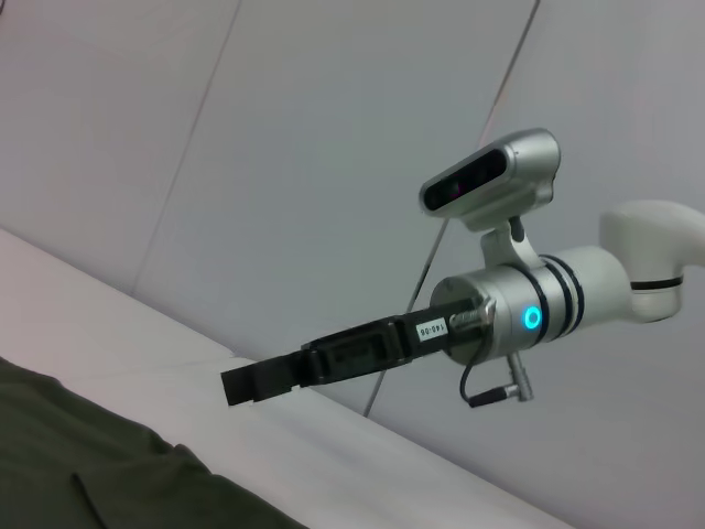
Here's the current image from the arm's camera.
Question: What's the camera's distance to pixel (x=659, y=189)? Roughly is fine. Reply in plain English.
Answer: Looks like 74cm.

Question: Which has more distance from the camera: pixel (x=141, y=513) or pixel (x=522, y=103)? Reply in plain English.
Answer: Pixel (x=522, y=103).

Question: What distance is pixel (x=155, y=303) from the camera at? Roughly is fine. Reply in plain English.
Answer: Maybe 95cm.

